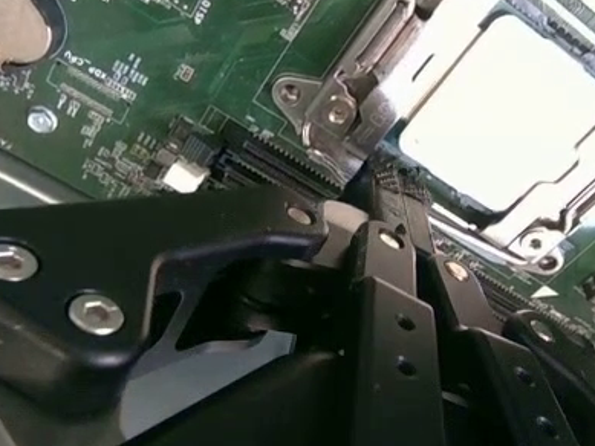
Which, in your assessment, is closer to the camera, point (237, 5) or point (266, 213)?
point (266, 213)

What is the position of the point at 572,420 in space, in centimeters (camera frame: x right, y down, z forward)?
(4.6, 3.3, 9.8)

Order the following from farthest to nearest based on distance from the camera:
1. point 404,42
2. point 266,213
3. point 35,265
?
point 404,42
point 266,213
point 35,265

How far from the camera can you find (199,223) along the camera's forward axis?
0.10m

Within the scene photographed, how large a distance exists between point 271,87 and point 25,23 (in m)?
0.06

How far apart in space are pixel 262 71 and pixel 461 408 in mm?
102

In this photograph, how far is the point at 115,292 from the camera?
0.08 metres

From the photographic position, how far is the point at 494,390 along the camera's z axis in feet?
0.28

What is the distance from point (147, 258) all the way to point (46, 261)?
13mm

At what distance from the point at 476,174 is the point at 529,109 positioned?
0.02m

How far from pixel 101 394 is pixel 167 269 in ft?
0.07

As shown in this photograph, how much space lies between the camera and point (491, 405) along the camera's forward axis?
85 millimetres

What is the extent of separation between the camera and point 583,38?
139 millimetres

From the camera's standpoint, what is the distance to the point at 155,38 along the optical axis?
157mm

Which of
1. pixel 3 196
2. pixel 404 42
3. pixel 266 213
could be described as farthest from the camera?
pixel 3 196

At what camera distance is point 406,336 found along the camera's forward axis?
8.8cm

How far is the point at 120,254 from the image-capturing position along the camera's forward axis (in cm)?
8.2

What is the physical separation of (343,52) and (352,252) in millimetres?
60

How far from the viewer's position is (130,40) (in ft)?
0.52

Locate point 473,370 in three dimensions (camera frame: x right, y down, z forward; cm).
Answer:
(2.8, 2.3, 9.3)

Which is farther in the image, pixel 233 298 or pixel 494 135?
pixel 494 135

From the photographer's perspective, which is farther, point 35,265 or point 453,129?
point 453,129

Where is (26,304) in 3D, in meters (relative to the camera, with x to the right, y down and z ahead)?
(-0.030, 0.009, 0.069)
